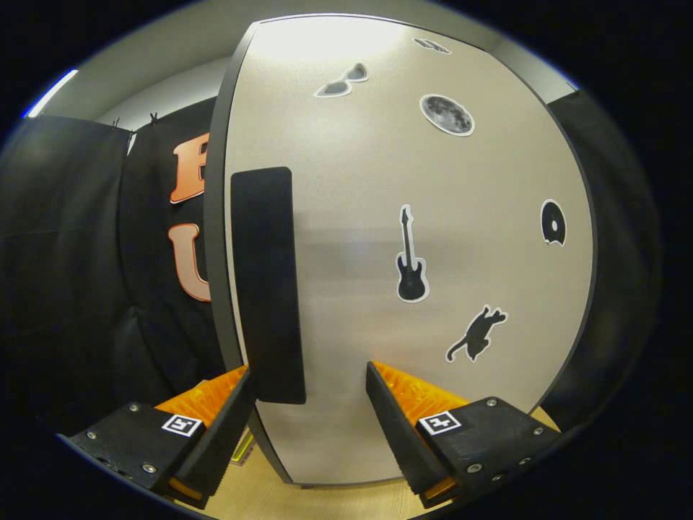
Input: Depth check: is the dark upright handle at (268, 285) in front of the cat at (476, 333) from the camera's point of view?
Output: yes
Input: Check whether the spot at (312, 287) lies at a greater depth than the spot at (175, 250).
Output: no
Input: distance camera the spot at (373, 296)
Measure in centimeters. Number only.
Output: 13.9
Input: Tell me if the guitar at (406, 258) is beyond 20 cm from the camera.
Output: no
Input: Estimate how far from the lens the moon at (446, 115) is. Measure in centimeters. Number only.
Output: 13.3
Input: Range to the spot at (390, 166)? Measure in centimeters. Number only.
Output: 13.4
Input: More than 6 cm between the camera and the spot at (417, 263)?
Output: yes
